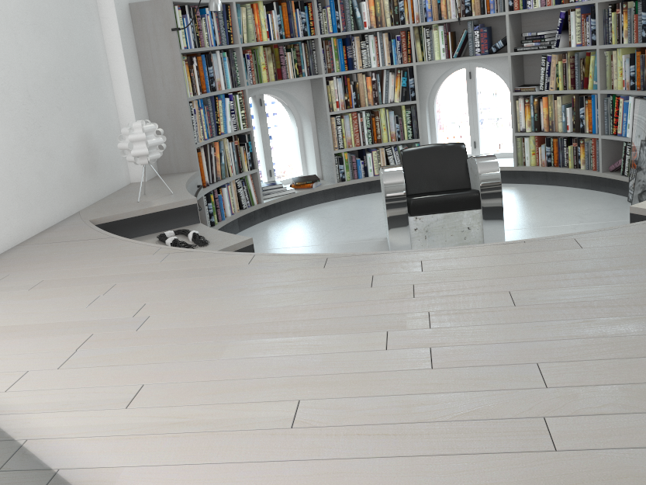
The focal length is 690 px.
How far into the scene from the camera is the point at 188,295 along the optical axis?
2.67 metres

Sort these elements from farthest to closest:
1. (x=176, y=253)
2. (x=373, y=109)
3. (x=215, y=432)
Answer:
(x=373, y=109) > (x=176, y=253) > (x=215, y=432)

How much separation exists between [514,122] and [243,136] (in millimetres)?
2628

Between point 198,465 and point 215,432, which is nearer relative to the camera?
point 198,465

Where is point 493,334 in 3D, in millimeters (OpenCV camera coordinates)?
(498, 266, 2023)

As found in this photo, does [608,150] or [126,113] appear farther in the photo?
[608,150]

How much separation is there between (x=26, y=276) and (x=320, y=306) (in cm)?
158

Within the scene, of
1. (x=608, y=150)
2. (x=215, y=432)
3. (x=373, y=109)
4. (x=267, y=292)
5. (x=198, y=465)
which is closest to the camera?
(x=198, y=465)

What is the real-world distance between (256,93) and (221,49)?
862mm

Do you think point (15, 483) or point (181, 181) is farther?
point (181, 181)

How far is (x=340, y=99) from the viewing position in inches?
271

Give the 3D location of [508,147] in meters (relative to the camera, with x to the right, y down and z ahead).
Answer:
(8.36, -4.31, 30.85)

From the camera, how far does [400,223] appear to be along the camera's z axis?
4.87 metres

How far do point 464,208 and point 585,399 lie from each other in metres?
3.30

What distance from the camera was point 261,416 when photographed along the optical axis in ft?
5.68

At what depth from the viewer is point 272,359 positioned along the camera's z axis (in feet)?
6.67

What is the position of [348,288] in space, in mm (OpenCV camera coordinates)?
(94, 167, 2534)

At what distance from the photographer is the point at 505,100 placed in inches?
1194

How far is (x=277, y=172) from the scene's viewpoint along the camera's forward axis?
88.6ft

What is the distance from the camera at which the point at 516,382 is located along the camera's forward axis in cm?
174

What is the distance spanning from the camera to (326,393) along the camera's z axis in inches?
71.0

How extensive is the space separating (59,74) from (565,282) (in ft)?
11.4

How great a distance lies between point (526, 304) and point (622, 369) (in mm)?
485
